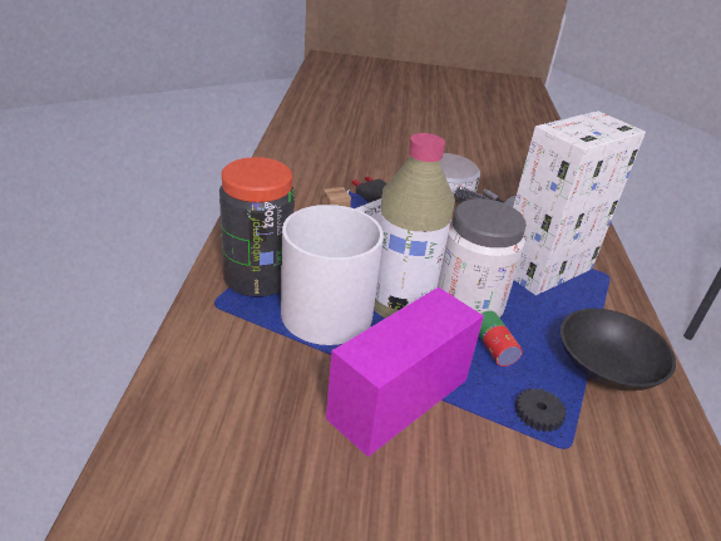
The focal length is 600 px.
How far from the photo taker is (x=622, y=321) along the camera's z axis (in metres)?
0.59

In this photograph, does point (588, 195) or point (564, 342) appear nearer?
point (564, 342)

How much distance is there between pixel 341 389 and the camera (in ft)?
1.49

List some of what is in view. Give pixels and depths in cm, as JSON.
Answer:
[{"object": "mug", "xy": [329, 285], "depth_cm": 51.7}, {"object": "battery", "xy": [499, 339], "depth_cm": 55.0}, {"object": "box", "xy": [571, 195], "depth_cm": 57.8}, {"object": "plug", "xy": [370, 188], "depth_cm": 78.0}]

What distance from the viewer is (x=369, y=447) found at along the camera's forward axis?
1.493ft

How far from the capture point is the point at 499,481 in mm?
457

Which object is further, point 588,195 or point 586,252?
point 586,252

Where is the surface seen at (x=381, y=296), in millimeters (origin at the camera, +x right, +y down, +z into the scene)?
(21, 26, 587)

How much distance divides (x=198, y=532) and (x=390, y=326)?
197 mm

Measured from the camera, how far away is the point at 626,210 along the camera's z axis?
8.547 feet

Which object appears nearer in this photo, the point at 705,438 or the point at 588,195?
the point at 705,438

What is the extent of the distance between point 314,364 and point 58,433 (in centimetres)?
115.8

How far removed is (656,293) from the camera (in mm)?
2121

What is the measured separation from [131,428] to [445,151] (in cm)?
63.9

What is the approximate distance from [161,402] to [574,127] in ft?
1.50

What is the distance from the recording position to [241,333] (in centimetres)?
56.3

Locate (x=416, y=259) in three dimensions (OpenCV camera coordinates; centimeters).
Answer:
(5.2, -1.0, 54.9)

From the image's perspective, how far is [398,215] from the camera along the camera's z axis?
52.9 cm
